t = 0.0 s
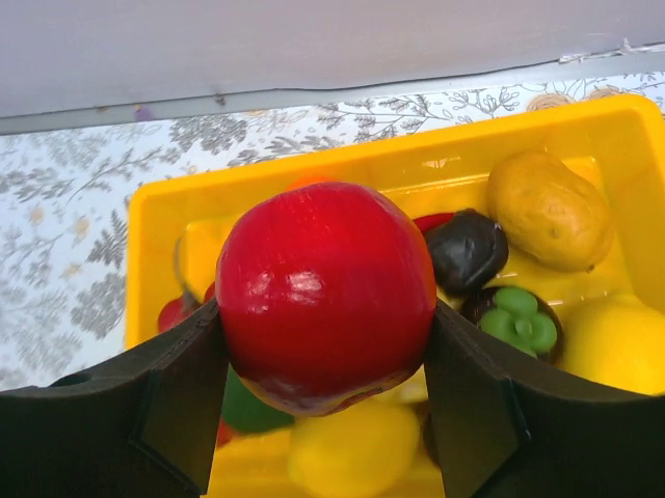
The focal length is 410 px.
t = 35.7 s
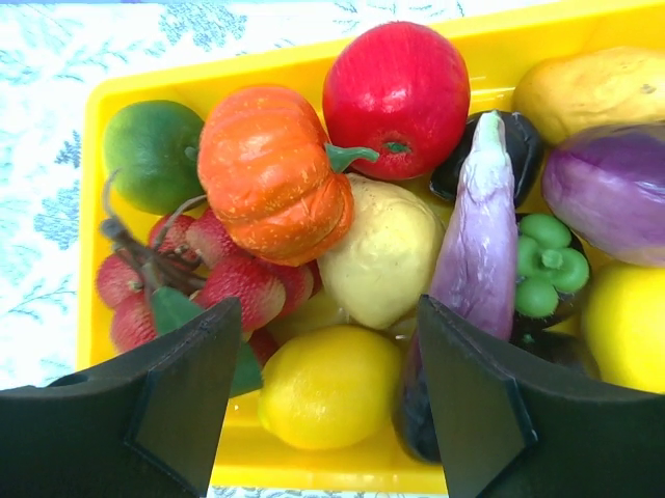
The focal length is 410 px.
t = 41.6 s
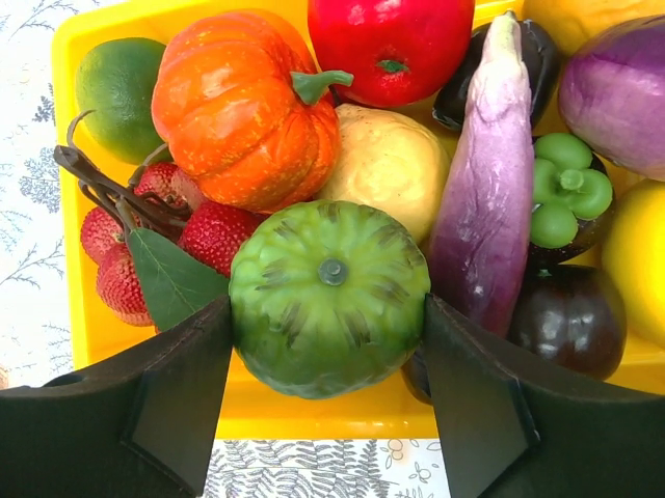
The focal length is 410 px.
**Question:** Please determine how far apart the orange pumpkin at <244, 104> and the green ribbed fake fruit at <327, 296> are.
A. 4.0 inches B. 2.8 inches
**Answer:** B. 2.8 inches

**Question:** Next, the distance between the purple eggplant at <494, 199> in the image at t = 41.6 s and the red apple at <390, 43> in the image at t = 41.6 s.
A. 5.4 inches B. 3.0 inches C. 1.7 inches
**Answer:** B. 3.0 inches

